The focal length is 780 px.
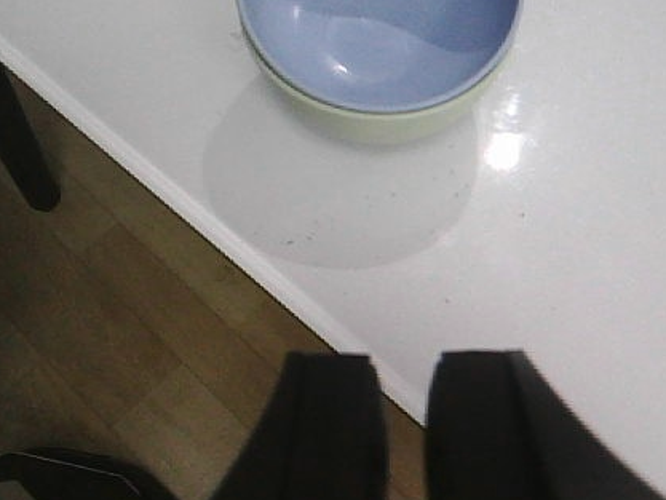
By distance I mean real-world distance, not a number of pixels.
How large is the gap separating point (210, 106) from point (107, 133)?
53 mm

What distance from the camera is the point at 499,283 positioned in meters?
0.372

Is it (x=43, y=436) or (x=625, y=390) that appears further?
(x=43, y=436)

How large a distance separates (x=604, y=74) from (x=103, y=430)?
0.881m

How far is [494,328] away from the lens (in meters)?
0.363

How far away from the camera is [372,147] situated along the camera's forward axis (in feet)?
1.336

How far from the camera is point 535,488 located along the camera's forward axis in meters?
0.088

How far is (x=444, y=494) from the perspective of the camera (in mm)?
88

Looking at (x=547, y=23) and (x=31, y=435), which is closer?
(x=547, y=23)

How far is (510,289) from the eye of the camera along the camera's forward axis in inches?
14.59

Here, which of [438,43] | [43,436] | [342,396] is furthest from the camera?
[43,436]

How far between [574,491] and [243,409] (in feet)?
3.448

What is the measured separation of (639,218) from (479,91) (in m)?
0.106

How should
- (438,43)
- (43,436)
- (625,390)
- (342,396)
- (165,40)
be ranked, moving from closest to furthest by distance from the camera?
(342,396), (625,390), (438,43), (165,40), (43,436)

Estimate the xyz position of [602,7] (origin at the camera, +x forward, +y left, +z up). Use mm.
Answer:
(446, -158, 142)

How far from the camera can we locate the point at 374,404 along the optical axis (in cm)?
10.0

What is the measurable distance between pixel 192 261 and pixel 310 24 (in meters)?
0.824

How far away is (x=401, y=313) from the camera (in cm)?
36.6

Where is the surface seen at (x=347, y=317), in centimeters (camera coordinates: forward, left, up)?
(36.6, -0.7, -3.1)

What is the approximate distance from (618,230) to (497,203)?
61 mm

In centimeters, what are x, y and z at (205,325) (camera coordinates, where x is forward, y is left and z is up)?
(116.0, 18.3, -10.7)

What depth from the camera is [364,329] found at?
364mm
